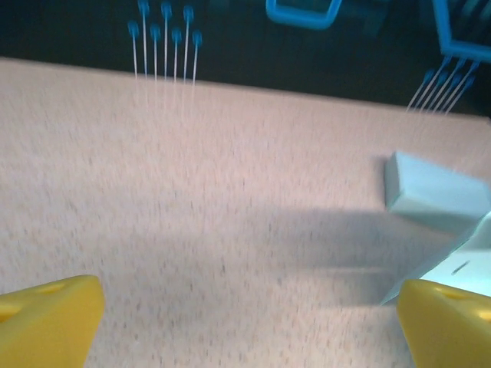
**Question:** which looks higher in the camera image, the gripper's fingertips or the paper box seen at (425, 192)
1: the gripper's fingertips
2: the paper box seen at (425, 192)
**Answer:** 2

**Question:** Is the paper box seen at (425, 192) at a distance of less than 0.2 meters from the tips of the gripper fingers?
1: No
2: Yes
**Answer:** 1

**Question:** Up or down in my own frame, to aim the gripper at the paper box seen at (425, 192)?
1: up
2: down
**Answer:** 2

